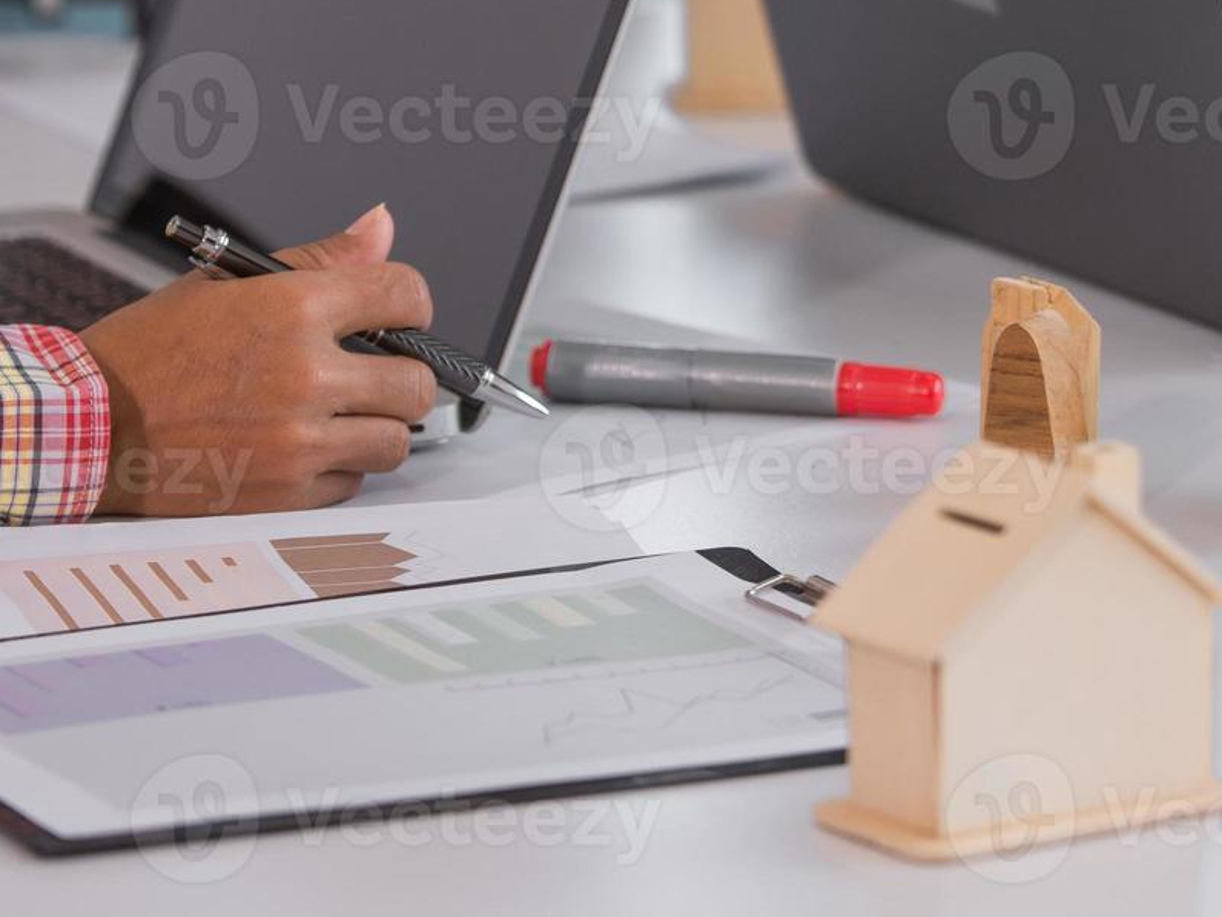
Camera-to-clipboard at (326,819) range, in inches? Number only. 38.3
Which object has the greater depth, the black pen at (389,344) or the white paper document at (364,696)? black pen
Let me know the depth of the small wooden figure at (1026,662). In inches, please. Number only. 37.4
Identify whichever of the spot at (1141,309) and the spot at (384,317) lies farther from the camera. spot at (1141,309)
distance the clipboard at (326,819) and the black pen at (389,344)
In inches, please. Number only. 11.3
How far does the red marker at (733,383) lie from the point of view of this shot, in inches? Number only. 51.5
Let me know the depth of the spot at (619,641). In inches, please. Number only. 42.2
